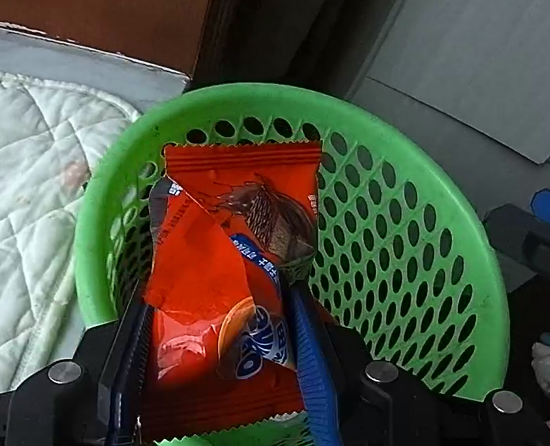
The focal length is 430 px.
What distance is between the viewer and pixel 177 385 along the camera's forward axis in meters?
0.095

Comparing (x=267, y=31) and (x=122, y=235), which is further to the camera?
(x=267, y=31)

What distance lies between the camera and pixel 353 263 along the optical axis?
1.276 ft

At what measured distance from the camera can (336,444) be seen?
7.1 cm

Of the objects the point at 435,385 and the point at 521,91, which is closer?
the point at 435,385

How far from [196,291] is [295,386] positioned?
38 millimetres

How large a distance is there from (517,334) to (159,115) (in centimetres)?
87.5

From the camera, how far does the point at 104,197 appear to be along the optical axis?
0.205 meters

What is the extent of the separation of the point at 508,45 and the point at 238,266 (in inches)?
22.50

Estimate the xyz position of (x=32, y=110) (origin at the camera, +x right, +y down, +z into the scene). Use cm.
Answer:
(-18.2, -8.3, 28.2)

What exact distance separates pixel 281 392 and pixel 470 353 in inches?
8.19

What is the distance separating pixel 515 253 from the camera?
15.3 centimetres

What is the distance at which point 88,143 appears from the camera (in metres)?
0.280

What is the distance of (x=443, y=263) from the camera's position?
0.315 meters

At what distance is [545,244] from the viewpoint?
14.1 cm

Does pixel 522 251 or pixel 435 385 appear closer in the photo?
pixel 522 251

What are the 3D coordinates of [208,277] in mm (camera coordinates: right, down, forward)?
(-16, 14, 108)
